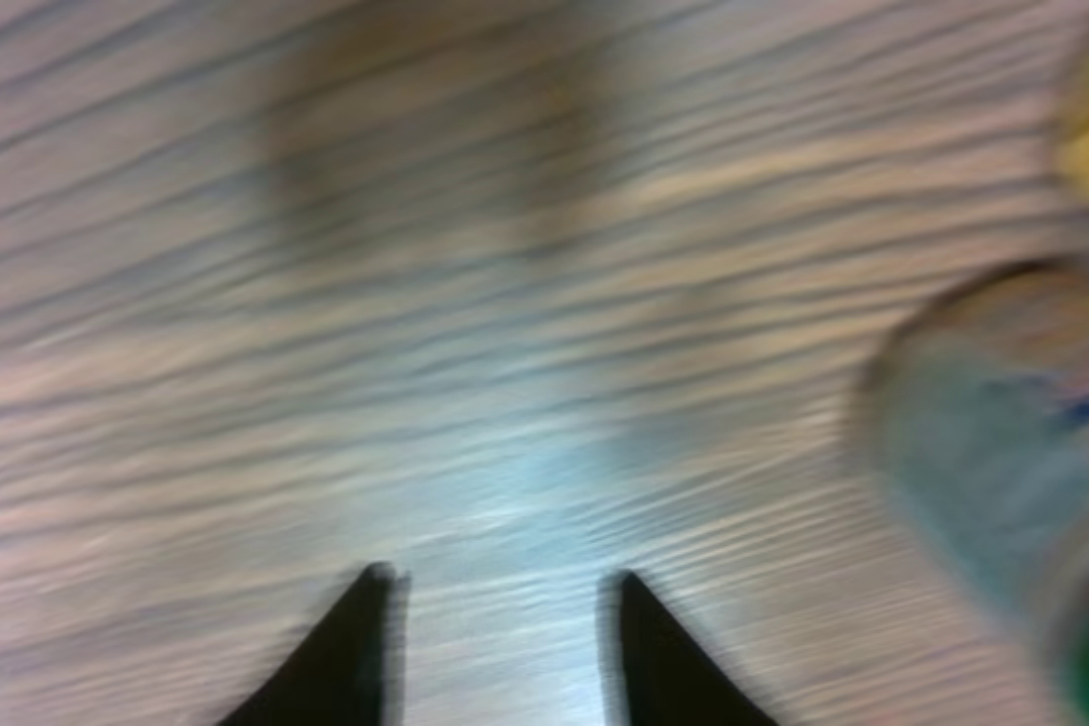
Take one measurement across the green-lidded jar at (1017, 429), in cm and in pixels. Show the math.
Physical size ≈ 7.4 cm
Opposite edges: (1017, 265), (1017, 634)
Size in pixels = 634 - 265 = 369 px
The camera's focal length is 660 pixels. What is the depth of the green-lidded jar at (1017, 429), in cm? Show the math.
Distance from the camera = focal length * physical size / size in pixels = 660 * 7.4 / 369 = 13.2 cm
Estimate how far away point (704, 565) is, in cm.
17.0
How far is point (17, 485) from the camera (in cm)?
13.7
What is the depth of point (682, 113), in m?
0.114
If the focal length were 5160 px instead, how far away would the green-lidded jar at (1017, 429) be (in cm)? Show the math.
Distance from the camera = focal length * physical size / size in pixels = 5160 * 7.4 / 369 = 103.5 cm
